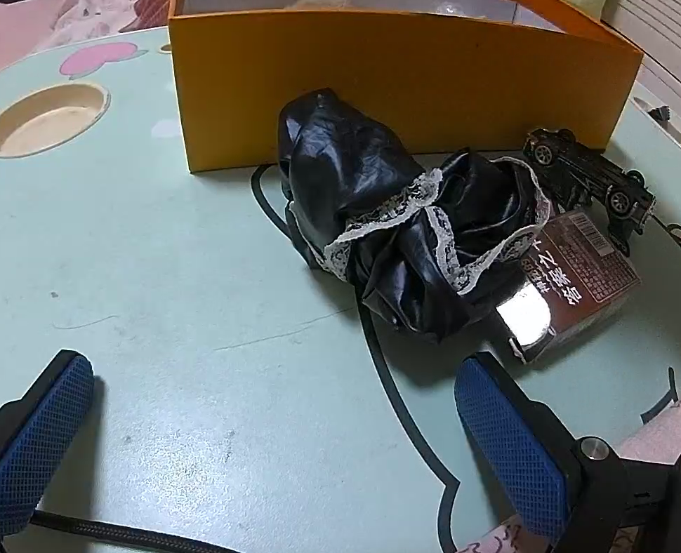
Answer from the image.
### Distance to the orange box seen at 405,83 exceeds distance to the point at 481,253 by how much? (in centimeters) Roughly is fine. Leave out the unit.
4

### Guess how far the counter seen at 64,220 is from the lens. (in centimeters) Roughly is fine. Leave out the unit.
14

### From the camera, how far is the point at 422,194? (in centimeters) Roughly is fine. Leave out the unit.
11

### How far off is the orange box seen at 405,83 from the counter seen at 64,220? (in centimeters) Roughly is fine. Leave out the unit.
15

